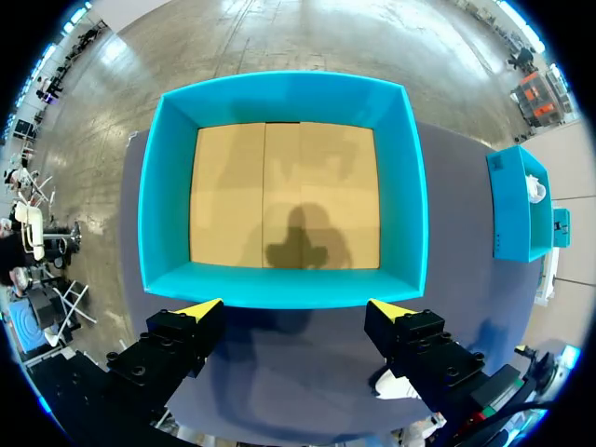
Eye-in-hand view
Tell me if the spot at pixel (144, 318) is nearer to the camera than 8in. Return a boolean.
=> False
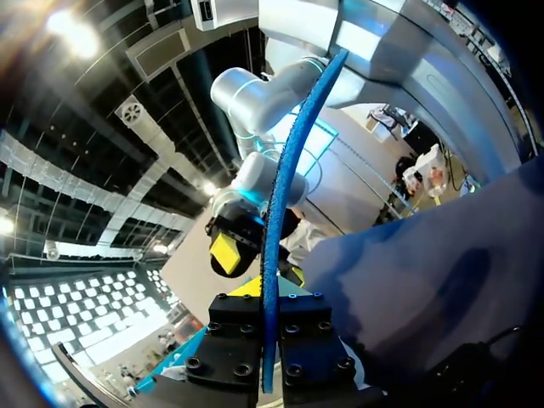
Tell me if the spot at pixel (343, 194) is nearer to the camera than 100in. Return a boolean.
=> True
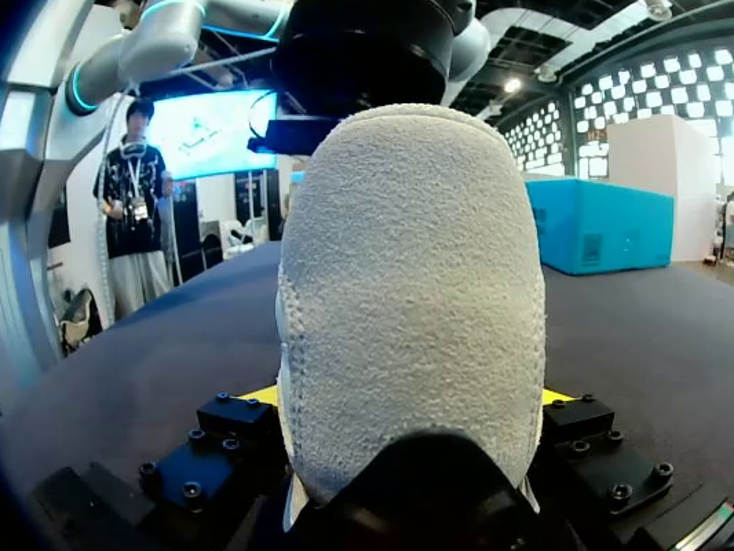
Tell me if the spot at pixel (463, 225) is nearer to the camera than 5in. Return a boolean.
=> True
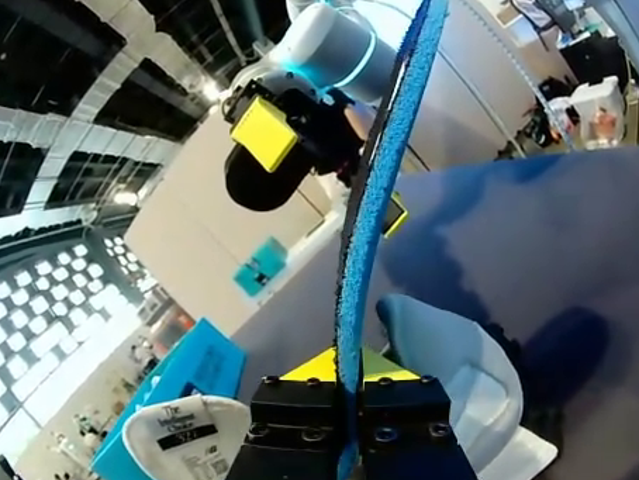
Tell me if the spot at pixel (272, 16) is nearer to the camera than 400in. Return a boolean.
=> True
